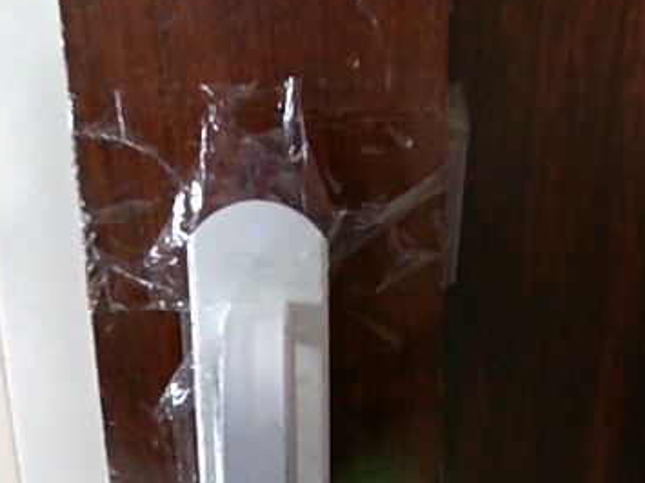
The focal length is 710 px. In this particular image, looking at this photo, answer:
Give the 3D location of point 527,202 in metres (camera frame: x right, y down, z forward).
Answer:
(0.056, -0.010, 0.195)

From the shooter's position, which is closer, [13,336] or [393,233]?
[393,233]

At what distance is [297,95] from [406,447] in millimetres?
84

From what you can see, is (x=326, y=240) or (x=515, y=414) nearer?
(x=326, y=240)

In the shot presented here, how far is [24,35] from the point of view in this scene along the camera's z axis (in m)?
0.187

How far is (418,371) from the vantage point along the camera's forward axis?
6.36 inches

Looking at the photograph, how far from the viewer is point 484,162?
7.60 inches

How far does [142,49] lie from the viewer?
0.148 metres

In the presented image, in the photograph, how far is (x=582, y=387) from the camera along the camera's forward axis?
0.204 m

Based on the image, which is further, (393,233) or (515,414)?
(515,414)

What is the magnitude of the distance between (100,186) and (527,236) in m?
0.114

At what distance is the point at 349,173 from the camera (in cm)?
15.3

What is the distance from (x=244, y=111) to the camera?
5.92 inches

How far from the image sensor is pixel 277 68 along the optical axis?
149 mm

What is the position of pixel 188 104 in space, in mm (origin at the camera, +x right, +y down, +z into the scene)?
(-28, -28, 150)

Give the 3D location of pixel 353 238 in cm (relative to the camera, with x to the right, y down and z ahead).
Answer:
(0.7, 0.0, 15.6)

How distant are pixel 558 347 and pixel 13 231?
15.8cm

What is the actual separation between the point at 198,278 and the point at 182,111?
0.114 ft

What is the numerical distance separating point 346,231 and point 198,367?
4.4 centimetres

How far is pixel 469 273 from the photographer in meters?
0.197

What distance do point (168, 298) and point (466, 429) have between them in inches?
3.94
